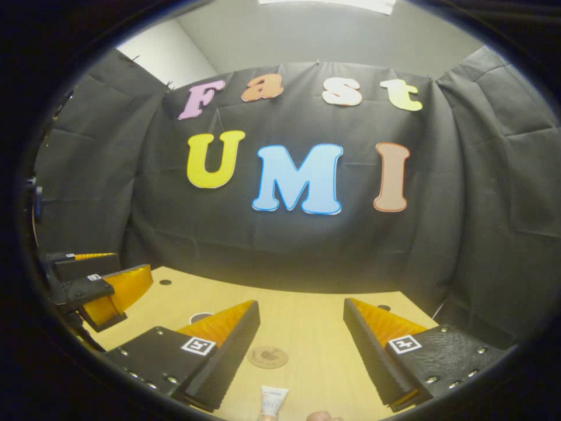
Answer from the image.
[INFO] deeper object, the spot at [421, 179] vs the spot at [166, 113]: The spot at [166, 113].
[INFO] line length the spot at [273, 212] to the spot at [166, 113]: 40.0 inches.
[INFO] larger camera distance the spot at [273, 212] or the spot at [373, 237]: The spot at [273, 212].
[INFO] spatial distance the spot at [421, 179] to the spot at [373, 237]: 13.1 inches.
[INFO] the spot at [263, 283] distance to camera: 28.9 inches.
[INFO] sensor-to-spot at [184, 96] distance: 33.8 inches.
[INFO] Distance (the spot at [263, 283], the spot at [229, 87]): 45.2 inches.
